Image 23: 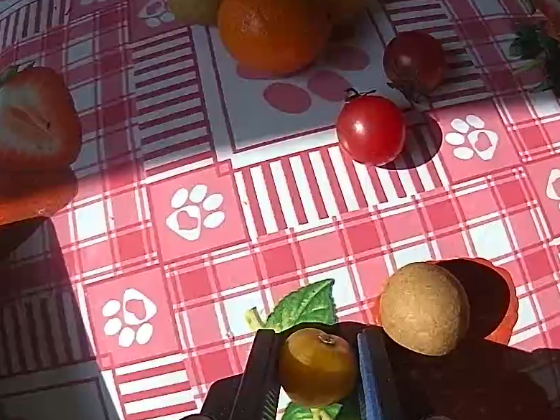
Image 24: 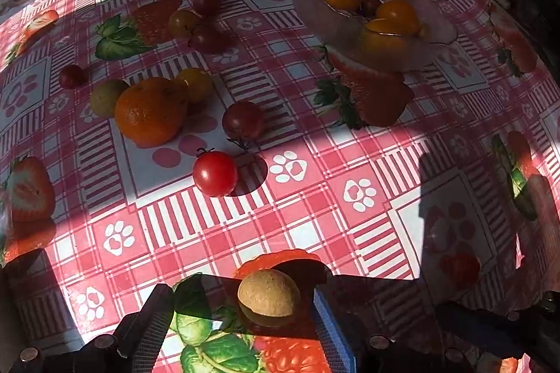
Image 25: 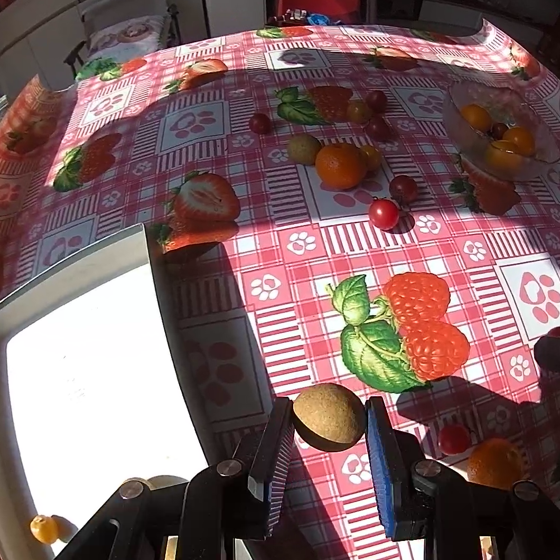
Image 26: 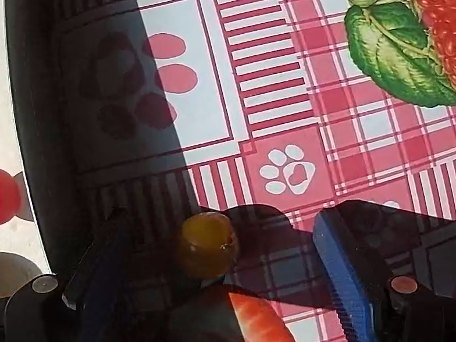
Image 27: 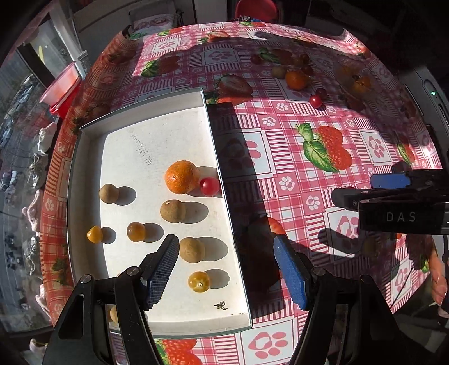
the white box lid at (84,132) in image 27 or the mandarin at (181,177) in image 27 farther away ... the white box lid
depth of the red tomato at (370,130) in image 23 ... 13.0 cm
